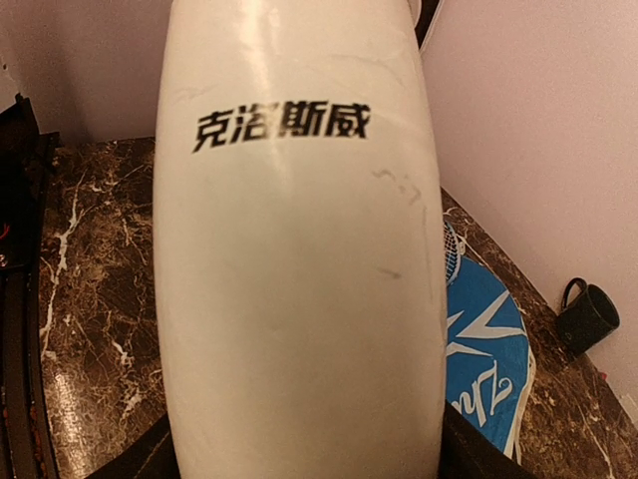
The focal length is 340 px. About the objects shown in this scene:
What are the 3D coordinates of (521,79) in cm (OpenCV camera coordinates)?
(39.7, -30.1, 50.6)

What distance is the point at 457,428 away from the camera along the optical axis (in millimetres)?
67

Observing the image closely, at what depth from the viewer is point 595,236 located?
43.8 centimetres

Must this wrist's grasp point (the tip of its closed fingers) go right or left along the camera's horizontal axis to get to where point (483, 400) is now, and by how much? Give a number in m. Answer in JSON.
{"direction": "right", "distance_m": 0.189}

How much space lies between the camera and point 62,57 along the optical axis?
1.270 feet

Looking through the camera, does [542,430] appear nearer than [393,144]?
No

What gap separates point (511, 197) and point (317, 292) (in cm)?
65.6

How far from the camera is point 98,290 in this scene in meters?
0.30

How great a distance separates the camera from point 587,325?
0.39 m

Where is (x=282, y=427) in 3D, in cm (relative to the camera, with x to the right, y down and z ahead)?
(-0.4, 3.0, 4.9)

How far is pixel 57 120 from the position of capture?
45.2cm

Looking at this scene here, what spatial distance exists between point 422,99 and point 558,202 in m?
0.60

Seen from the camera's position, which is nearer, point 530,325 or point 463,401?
point 463,401

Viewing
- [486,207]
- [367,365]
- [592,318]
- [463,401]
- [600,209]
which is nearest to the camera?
[367,365]

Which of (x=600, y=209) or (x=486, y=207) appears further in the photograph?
(x=486, y=207)

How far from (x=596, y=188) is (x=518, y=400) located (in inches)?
15.05

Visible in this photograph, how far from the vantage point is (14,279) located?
27.1 cm

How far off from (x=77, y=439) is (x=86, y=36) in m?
0.54

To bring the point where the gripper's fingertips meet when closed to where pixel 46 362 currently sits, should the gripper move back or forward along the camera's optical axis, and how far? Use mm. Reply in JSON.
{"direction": "forward", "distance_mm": 140}

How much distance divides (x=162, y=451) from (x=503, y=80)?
721 mm

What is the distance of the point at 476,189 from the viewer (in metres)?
0.64

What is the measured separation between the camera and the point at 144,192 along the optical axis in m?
0.43

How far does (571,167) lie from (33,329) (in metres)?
0.78

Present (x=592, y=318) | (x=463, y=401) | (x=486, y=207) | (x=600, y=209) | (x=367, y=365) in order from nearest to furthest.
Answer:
(x=367, y=365), (x=463, y=401), (x=592, y=318), (x=600, y=209), (x=486, y=207)

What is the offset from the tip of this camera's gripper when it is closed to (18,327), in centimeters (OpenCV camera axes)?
(-28.4, 3.3, 14.8)

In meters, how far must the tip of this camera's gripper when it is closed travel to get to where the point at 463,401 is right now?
0.29

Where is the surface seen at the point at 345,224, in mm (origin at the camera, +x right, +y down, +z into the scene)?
(5, -2, 50)
